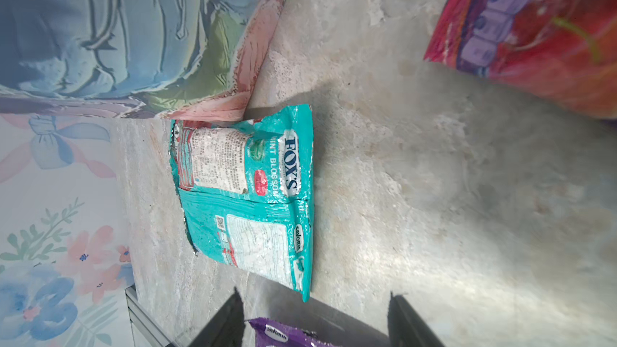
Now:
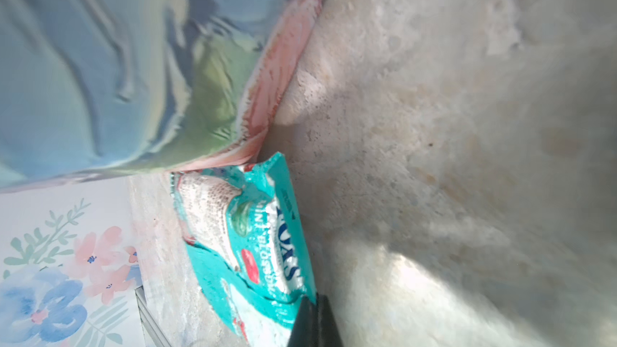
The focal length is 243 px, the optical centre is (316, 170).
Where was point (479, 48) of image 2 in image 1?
[367, 23]
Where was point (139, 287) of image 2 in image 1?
[129, 286]
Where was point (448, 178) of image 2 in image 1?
[359, 102]
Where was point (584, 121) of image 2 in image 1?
[414, 54]
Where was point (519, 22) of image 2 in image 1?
[382, 6]
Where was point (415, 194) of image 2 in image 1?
[344, 118]
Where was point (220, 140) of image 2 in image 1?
[220, 84]
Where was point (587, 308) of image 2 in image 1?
[430, 159]
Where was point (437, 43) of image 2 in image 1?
[347, 22]
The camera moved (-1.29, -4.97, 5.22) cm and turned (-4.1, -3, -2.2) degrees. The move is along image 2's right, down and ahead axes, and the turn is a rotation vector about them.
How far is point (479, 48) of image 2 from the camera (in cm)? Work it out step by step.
Same point in image 1: (367, 23)
Lens distortion: small, but non-square pixels can throw off triangulation
Estimated depth ~ 7.6 cm
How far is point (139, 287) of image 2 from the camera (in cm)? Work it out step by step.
Same point in image 1: (129, 286)
Lens distortion: small, but non-square pixels can throw off triangulation
Estimated depth ~ 52.7 cm
